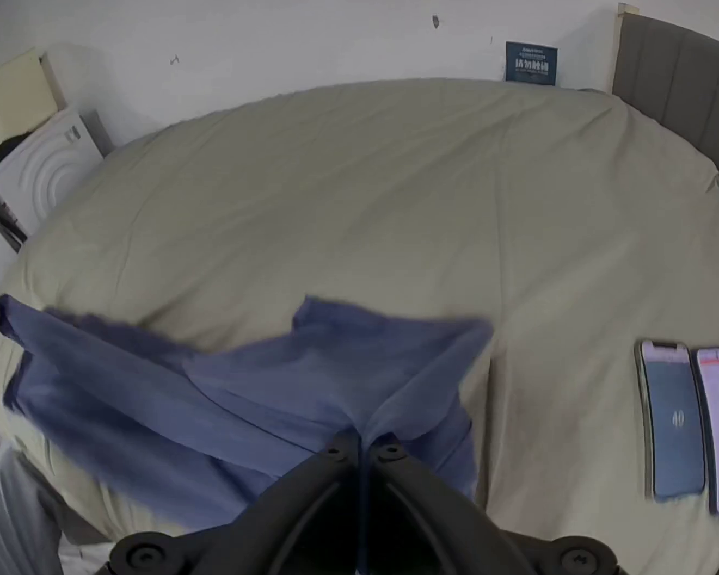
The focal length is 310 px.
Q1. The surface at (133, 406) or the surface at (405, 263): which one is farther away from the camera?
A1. My answer is the surface at (405, 263).

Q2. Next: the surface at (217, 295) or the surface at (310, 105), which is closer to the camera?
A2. The surface at (217, 295) is nearer.

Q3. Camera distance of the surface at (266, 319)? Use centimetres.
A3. 28.3 centimeters, roughly.

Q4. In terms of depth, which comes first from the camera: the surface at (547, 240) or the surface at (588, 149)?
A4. That would be the surface at (547, 240).

